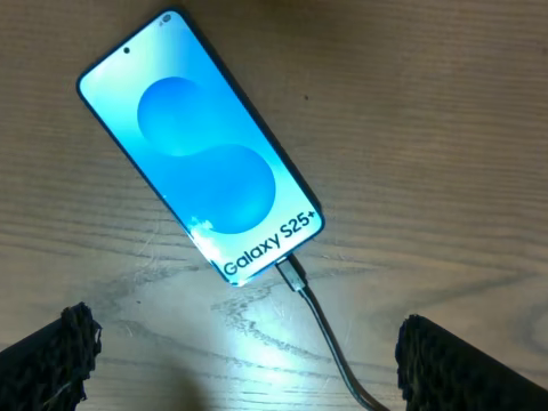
depth at the point at x=122, y=83: 203 mm
the point at x=226, y=178 camera depth: 221 mm
the point at x=21, y=375 or the point at x=349, y=320 farther away: the point at x=349, y=320
camera-to-point at x=461, y=88 distance: 235 mm
the point at x=292, y=93 camera range: 224 mm
